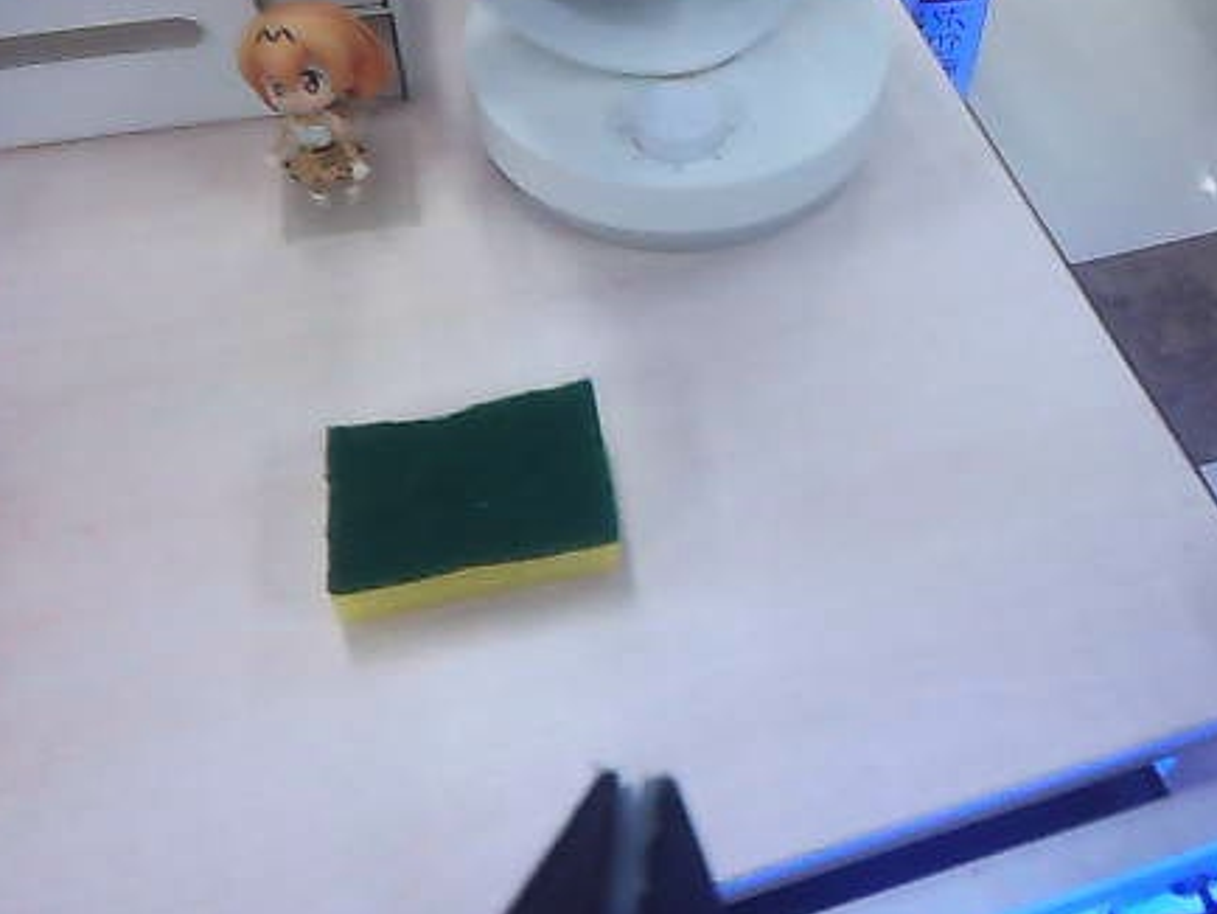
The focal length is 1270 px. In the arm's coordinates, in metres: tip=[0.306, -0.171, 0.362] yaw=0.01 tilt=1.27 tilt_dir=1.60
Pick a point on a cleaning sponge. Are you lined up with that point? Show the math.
Cleaning sponge: pixel (469, 497)
Where the gripper would land, going straight down: below the image
Error right in the image ~ -0.107 m
Error up in the image ~ 0.223 m
Image right, in the arm's axes = (cos(yaw), sin(yaw)) = (cos(0.01), sin(0.01)) = (1.000, 0.010)
Image up, in the arm's axes = (-sin(yaw), cos(yaw)) = (-0.010, 1.000)
Move = error right * image right + error up * image up = -0.107 * (1.000, 0.010) + 0.223 * (-0.010, 1.000) = (-0.109, 0.222) m
Goal = tip + move = (0.306, -0.171) + (-0.109, 0.222) = (0.197, 0.051) m
Length of the move = sqrt((-0.109)**2 + 0.222**2) = 0.247 m
Lined up (within 0.02 m)? 0.247 >= 0.02, so no
